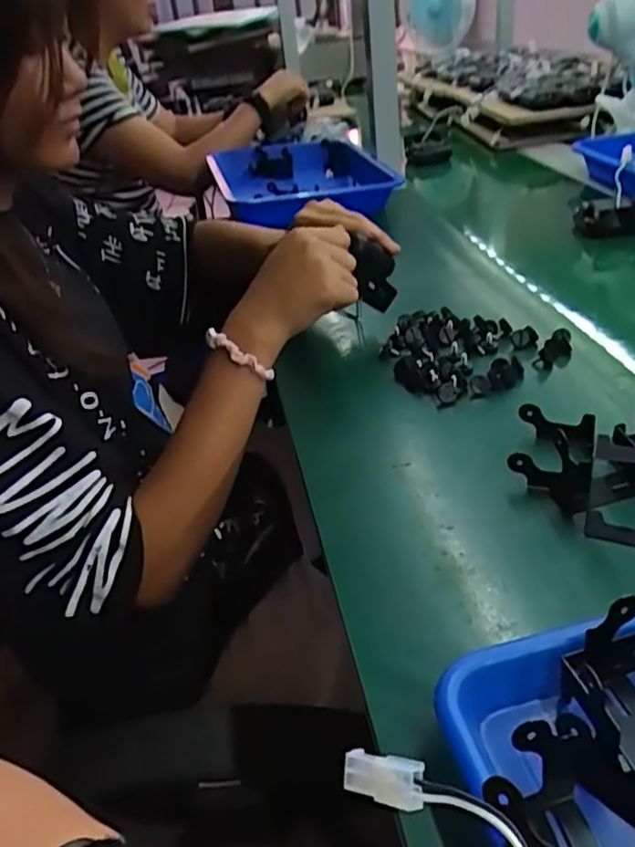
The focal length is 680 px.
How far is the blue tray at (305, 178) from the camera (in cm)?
108.1
